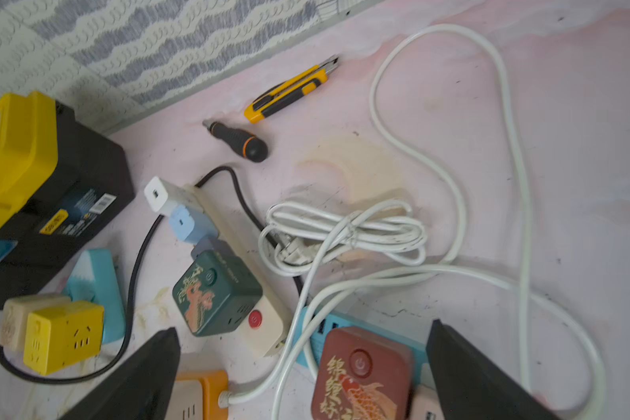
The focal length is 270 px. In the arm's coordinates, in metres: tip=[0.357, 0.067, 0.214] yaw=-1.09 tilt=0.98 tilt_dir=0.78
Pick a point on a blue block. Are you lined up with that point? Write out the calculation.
Blue block: at (191, 224)
Spot straight below the gripper: (364, 337)
Gap right in the picture ≈ -0.190 m
Gap up in the picture ≈ 0.105 m
Picture right, in the arm's axes = (cos(yaw), sin(yaw)) = (cos(-1.09), sin(-1.09)) = (0.462, -0.887)
Picture up, in the arm's axes = (-sin(yaw), cos(yaw)) = (0.887, 0.462)
Move = gap right * picture right + gap up * picture up = -0.190 * (0.462, -0.887) + 0.105 * (0.887, 0.462) = (0.005, 0.217) m
New position = tip + move = (0.357, 0.067) + (0.005, 0.217) = (0.362, 0.284) m
Length of the move = sqrt(0.005^2 + 0.217^2) = 0.217 m
Lined up (within 0.02 m)? 0.217 >= 0.02, so no
